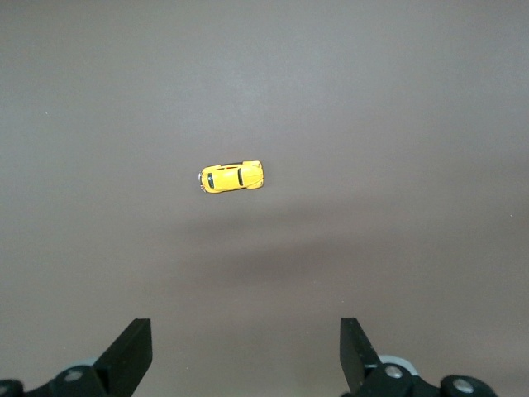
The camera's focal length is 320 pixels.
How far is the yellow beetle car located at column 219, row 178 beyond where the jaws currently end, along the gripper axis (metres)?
0.375 metres
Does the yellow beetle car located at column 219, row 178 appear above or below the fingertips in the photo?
above
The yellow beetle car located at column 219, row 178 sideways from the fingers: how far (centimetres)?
6.9 centimetres left
